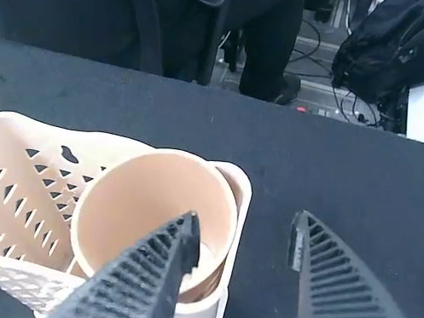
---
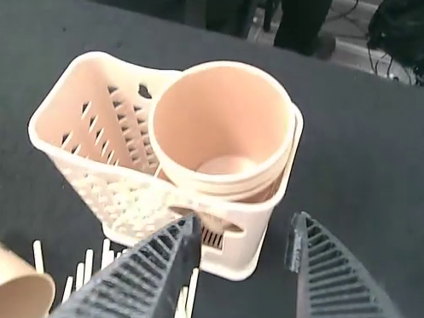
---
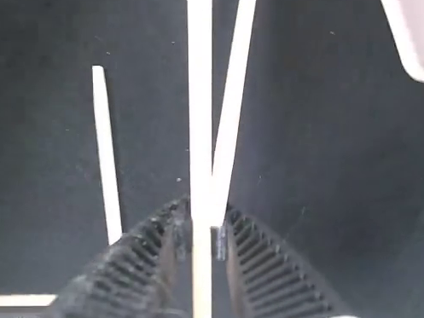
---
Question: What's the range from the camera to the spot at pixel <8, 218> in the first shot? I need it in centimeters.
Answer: 25.3

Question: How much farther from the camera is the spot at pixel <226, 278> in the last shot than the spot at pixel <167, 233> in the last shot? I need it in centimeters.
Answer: 11.6

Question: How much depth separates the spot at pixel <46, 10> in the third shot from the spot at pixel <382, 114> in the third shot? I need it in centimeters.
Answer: 3.5

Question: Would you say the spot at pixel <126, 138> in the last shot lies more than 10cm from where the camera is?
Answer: yes

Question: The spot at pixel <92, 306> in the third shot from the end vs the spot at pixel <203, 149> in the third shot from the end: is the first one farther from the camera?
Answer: no

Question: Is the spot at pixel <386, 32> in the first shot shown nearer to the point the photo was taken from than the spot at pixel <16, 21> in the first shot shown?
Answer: no

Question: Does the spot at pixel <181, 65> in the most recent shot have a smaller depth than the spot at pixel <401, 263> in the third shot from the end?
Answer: yes

